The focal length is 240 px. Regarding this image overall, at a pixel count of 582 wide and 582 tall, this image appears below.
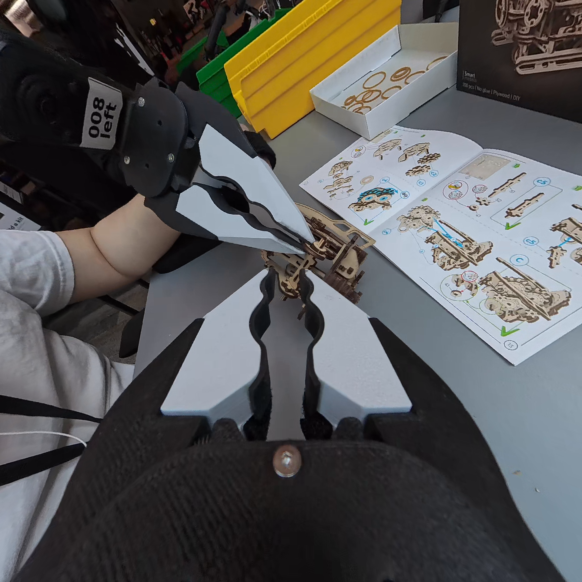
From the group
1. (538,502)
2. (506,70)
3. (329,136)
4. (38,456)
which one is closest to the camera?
(538,502)

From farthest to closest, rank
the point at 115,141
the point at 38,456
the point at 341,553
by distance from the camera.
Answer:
the point at 38,456
the point at 115,141
the point at 341,553

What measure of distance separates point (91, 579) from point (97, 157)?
0.933m

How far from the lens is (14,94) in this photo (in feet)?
0.359

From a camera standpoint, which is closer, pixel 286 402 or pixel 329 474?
pixel 329 474

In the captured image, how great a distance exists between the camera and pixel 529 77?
219 mm

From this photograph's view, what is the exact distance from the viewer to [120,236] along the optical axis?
34.5 centimetres

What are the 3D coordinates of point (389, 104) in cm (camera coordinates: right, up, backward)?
(11.9, 22.6, -29.6)

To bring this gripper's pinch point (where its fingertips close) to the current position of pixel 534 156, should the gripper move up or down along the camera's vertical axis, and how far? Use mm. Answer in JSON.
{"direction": "up", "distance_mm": 101}

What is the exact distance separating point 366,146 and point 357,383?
338 mm

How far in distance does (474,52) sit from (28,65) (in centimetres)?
36.7

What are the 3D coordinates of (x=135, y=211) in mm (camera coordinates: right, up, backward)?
(-211, 108, -330)

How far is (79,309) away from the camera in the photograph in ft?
6.922

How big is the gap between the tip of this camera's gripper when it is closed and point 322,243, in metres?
0.028

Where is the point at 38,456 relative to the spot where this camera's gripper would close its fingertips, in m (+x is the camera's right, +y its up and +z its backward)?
(-0.209, -0.151, -0.050)

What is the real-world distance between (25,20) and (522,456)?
15.556 ft

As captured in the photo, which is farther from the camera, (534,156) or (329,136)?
(329,136)

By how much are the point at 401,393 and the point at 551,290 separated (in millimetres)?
165

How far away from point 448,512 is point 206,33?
2705 millimetres

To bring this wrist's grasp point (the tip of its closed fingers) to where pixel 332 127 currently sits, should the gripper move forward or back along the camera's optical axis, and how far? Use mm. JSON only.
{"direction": "forward", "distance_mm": 233}

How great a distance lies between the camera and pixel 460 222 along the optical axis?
0.206m

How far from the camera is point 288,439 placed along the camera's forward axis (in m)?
0.186

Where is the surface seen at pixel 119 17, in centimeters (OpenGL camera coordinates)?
(-129.7, 206.7, -184.7)

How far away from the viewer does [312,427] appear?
177 millimetres

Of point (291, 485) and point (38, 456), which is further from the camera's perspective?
point (38, 456)

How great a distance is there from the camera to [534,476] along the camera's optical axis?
0.122 m

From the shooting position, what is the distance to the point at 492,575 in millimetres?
37
